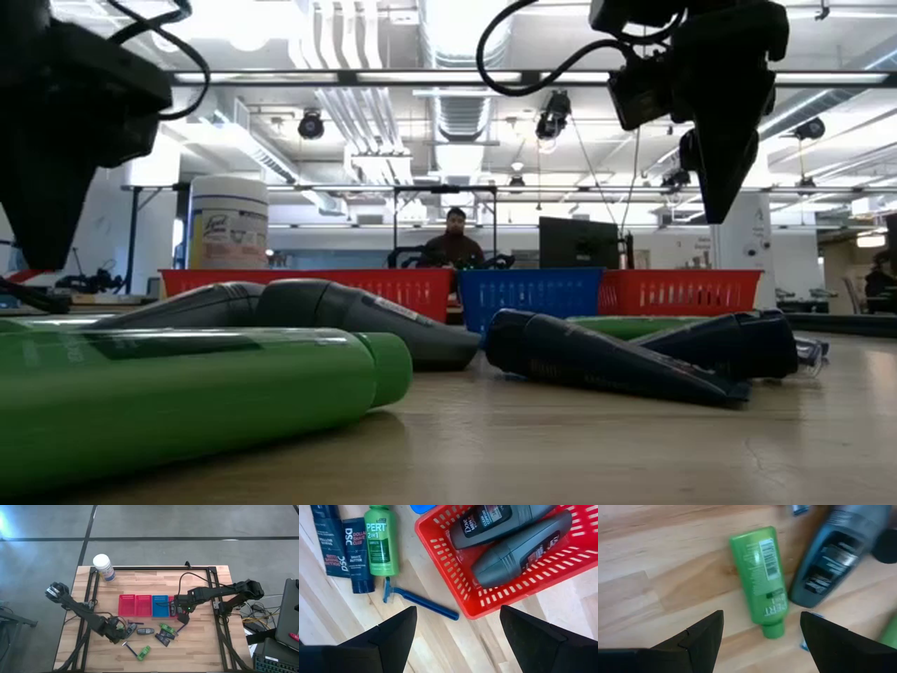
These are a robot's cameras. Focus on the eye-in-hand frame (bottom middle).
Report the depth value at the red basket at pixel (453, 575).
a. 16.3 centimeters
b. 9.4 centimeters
a
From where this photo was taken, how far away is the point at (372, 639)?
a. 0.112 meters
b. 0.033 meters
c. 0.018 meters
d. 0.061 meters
d
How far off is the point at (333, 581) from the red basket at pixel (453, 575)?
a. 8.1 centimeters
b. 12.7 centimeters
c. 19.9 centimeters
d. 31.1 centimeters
c
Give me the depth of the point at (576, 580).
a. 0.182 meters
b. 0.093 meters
a
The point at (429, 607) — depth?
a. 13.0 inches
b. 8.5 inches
b
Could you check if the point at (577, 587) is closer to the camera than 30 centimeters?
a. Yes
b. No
a
